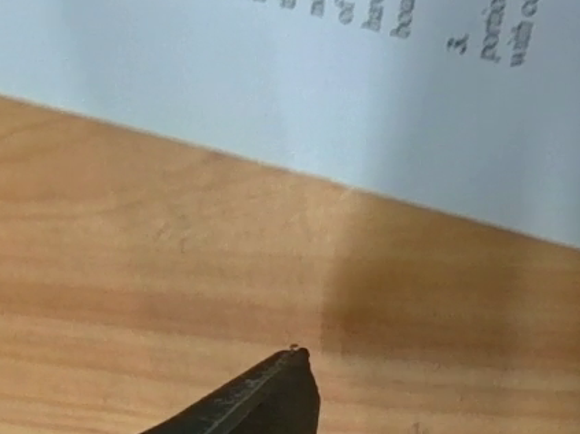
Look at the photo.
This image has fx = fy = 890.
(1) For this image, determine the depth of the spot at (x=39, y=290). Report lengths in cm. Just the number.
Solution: 17.7
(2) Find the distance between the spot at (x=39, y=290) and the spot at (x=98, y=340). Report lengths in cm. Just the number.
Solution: 1.4
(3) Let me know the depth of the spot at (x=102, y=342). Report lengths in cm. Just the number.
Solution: 17.8
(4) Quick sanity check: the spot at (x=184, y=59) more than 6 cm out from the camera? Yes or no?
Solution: yes
